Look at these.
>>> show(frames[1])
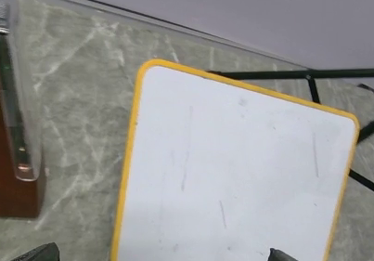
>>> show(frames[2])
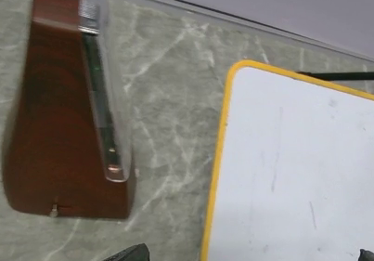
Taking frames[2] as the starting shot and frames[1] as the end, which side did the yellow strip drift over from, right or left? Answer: right
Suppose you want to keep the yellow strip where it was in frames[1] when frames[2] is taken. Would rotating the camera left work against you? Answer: yes
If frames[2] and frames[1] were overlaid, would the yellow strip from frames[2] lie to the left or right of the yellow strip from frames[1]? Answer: right
